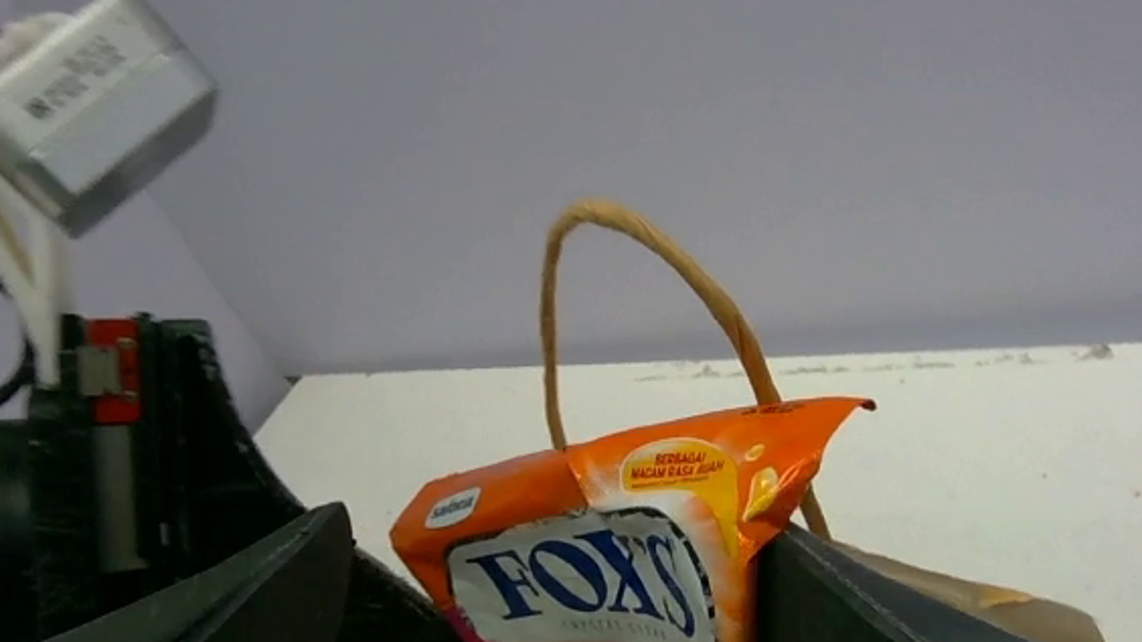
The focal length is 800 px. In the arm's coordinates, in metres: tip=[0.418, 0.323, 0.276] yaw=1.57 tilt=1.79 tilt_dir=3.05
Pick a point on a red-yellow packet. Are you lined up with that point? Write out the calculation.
Red-yellow packet: at (586, 568)
Spot straight below the gripper: (559, 560)
Error right in the image ≈ 0.005 m
Error up in the image ≈ -0.003 m
Image right, in the arm's axes = (cos(yaw), sin(yaw)) = (cos(1.57), sin(1.57)) = (0.001, 1.000)
Image up, in the arm's axes = (-sin(yaw), cos(yaw)) = (-1.000, 0.001)
Move = error right × image right + error up × image up = 0.005 × (0.001, 1.000) + (-0.003) × (-1.000, 0.001) = (0.003, 0.005) m
New position = tip + move = (0.418, 0.323) + (0.003, 0.005) = (0.421, 0.328) m
Distance to move = √(0.003² + 0.005²) = 0.006 m
Lined up (within 0.02 m)? 0.006 < 0.02, so yes
